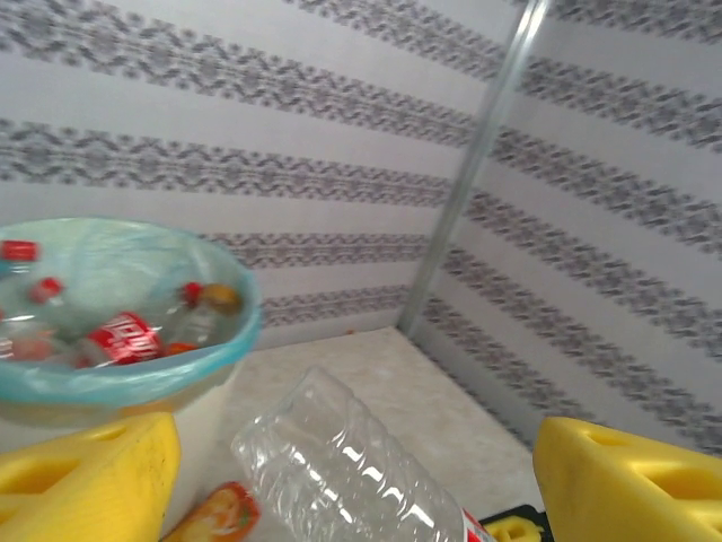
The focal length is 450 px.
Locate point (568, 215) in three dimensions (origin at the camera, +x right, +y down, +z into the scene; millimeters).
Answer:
(393, -109, 809)

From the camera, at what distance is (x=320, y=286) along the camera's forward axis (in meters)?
0.892

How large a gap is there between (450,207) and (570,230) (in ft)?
0.863

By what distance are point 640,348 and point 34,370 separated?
0.824 metres

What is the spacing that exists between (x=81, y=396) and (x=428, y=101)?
2.377ft

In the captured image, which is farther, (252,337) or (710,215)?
(710,215)

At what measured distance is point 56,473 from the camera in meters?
0.072

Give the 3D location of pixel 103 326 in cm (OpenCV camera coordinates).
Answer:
(-25.0, 5.2, 44.0)

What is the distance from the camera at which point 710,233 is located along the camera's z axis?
65.4 centimetres

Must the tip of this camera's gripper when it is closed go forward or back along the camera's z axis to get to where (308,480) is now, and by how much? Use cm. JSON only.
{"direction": "forward", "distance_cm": 11.2}

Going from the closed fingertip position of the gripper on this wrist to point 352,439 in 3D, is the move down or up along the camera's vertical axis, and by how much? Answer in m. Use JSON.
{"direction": "down", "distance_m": 0.042}

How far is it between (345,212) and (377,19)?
1.049 feet

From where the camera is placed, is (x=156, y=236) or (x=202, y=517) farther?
(x=156, y=236)

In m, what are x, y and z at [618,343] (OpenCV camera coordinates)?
(0.458, 0.119, 0.759)

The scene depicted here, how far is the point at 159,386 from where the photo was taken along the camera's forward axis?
1.044 feet

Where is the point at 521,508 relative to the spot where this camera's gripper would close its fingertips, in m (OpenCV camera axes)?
(0.101, 0.107, 0.172)

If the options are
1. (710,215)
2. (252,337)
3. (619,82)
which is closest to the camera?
(252,337)

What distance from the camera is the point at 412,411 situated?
32.58 inches

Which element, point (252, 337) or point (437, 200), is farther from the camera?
point (437, 200)

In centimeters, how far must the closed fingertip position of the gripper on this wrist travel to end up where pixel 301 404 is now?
12.5

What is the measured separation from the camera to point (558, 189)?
819 mm

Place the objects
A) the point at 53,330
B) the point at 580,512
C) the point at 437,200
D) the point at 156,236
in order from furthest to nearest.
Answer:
the point at 437,200 > the point at 156,236 > the point at 53,330 > the point at 580,512

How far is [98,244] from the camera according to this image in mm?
499

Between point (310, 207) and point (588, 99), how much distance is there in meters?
0.519

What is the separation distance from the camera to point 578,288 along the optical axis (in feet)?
2.646

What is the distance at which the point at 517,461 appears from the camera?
79.0cm

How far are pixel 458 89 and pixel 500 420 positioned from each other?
66.6cm
